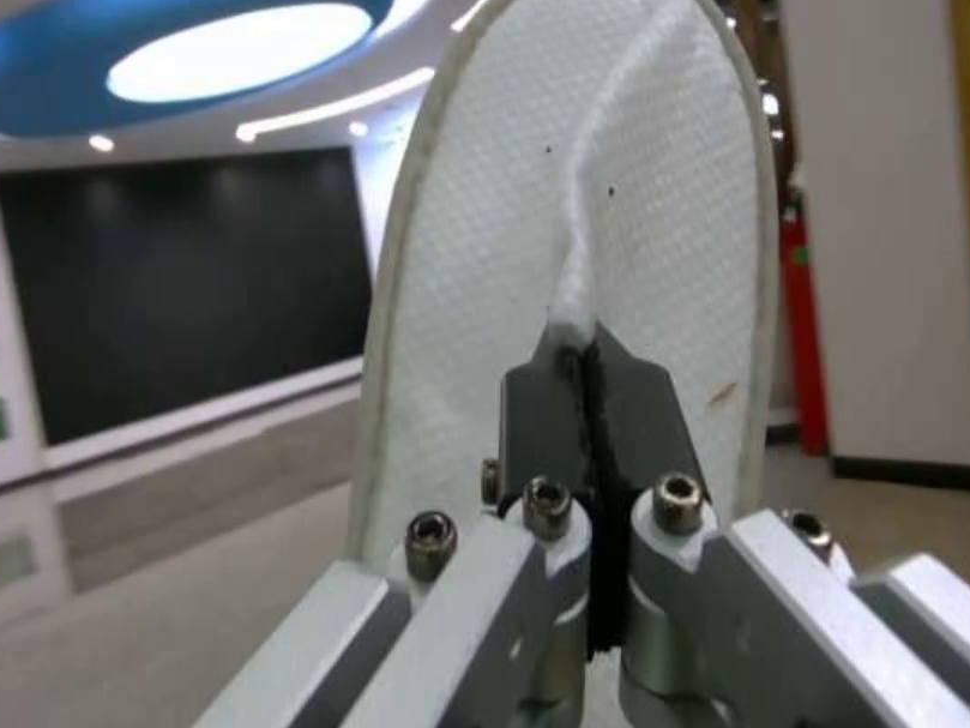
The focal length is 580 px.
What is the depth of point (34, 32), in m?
4.273
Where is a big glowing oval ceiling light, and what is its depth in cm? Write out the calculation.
Pixel: (238, 48)
Edges: (109, 89), (368, 17)
Apparent size = √((368 − 109)² + (89 − 17)²) = 269 px
Physical size ≈ 229.5 cm
Depth = focal length × physical size / apparent size = 580 × 229.5 / 269 = 494.8 cm
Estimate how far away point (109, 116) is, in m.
5.285
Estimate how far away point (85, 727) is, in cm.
144.0
